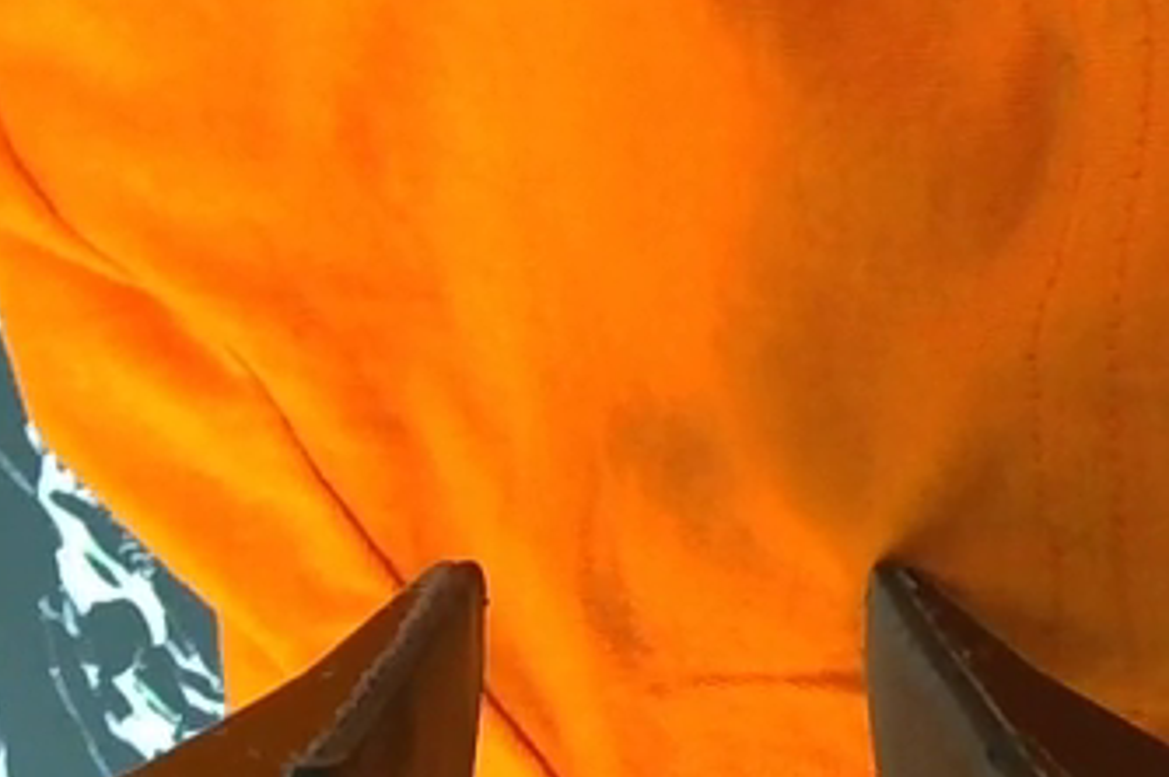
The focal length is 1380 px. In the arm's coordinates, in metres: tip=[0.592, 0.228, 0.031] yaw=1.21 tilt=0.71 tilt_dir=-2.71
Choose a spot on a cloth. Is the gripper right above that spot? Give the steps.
Cloth: pixel (883, 85)
Going straight down, the gripper lands at: (706, 562)
Error right in the picture ≈ 0.020 m
Error up in the picture ≈ 0.056 m
Picture right, in the arm's axes = (cos(yaw), sin(yaw)) = (cos(1.21), sin(1.21)) = (0.353, 0.936)
Picture up, in the arm's axes = (-sin(yaw), cos(yaw)) = (-0.936, 0.353)
Move = error right × picture right + error up × picture up = 0.020 × (0.353, 0.936) + 0.056 × (-0.936, 0.353) = (-0.045, 0.038) m
Target = tip + move = (0.592, 0.228) + (-0.045, 0.038) = (0.547, 0.266) m
Distance to move = √((-0.045)² + 0.038²) = 0.059 m
Lined up (within 0.02 m)? 0.059 ≥ 0.02, so no
